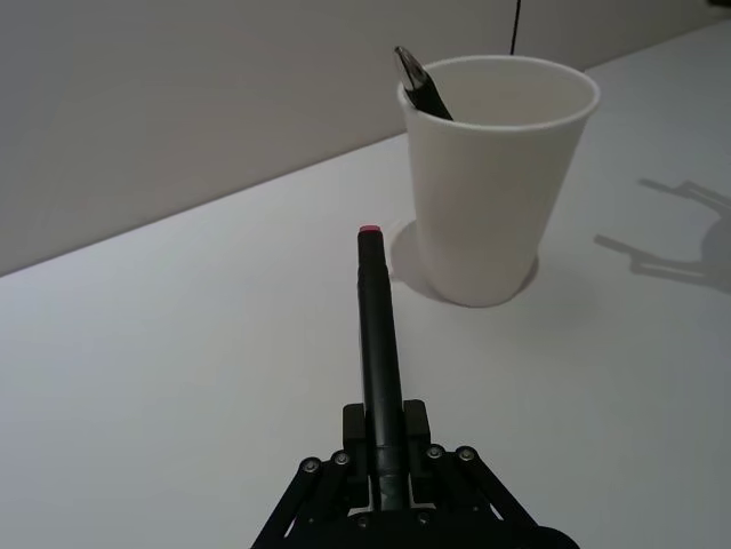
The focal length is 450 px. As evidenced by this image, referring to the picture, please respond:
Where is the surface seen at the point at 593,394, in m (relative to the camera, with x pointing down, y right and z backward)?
(0.060, 0.108, -0.214)

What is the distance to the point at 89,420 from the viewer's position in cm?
21.6

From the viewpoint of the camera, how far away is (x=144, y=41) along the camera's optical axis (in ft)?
0.900

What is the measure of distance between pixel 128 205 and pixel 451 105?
0.777 feet

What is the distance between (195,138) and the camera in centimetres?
32.4

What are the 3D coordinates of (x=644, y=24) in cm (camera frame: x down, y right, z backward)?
(-28.9, 33.0, -53.0)

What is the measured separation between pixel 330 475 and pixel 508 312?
152mm

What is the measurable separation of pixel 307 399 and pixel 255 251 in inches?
4.79

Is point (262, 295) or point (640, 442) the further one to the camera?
point (262, 295)

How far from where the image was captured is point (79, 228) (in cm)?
31.3

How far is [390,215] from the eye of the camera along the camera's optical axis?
329 mm

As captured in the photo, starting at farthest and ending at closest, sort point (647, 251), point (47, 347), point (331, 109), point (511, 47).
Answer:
point (511, 47) → point (331, 109) → point (647, 251) → point (47, 347)

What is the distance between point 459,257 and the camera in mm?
231

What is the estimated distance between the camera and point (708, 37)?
0.571 meters

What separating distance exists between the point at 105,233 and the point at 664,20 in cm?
65.9

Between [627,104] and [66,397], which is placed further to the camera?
[627,104]

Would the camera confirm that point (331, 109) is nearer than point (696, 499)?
No

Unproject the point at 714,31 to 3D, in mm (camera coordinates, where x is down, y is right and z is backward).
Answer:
(-309, 453, -584)

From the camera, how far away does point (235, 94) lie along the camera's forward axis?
1.056 feet

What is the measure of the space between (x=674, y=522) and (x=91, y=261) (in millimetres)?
348

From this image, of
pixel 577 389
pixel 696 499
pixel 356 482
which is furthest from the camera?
pixel 577 389

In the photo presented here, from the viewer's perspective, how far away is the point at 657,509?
0.578ft

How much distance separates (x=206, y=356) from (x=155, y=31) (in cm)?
20.0
